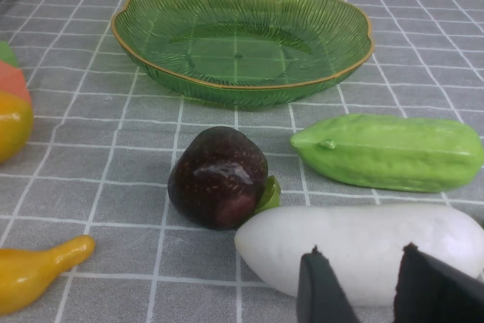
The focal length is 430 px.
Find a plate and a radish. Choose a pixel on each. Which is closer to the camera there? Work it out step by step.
Plate: at (250, 53), depth ≈ 44.9 cm
Radish: at (360, 235), depth ≈ 20.9 cm
Compare the depths: 20.9 < 44.9
Closer: radish
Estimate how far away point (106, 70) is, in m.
0.423
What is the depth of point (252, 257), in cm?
22.3
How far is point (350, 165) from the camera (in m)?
0.285
